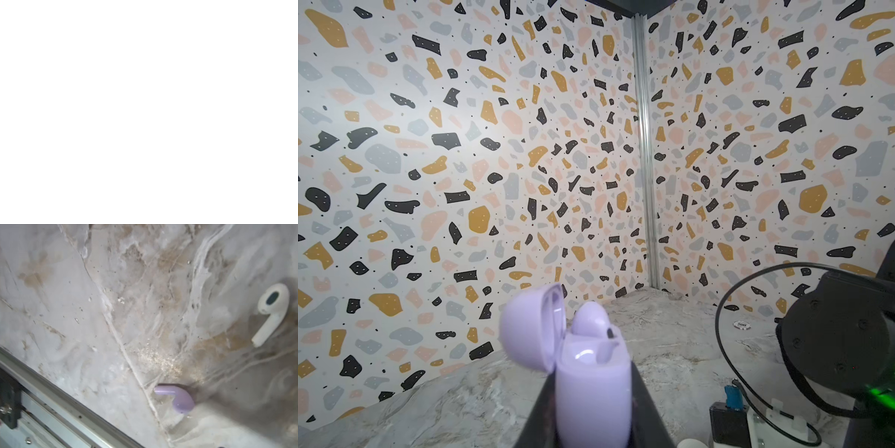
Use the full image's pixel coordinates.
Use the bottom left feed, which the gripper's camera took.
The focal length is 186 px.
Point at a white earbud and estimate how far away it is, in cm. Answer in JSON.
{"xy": [269, 311], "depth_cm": 9.5}
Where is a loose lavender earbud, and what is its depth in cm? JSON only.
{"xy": [177, 399], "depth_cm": 13.7}
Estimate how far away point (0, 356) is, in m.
0.261
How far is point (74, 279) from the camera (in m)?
0.169
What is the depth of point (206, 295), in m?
0.119
